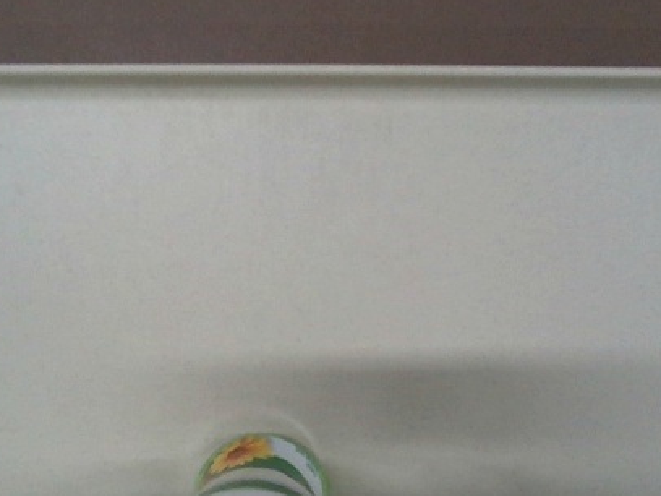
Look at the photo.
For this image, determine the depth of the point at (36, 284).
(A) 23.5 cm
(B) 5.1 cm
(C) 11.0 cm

(A) 23.5 cm

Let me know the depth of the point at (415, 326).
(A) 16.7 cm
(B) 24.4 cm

(B) 24.4 cm

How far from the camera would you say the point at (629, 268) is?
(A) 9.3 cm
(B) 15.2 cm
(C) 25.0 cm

(C) 25.0 cm

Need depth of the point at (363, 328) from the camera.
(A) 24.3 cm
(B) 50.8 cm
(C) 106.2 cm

(A) 24.3 cm

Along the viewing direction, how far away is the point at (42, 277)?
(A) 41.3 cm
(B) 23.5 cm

(B) 23.5 cm

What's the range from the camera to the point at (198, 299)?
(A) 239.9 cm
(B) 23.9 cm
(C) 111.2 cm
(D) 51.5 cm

(B) 23.9 cm

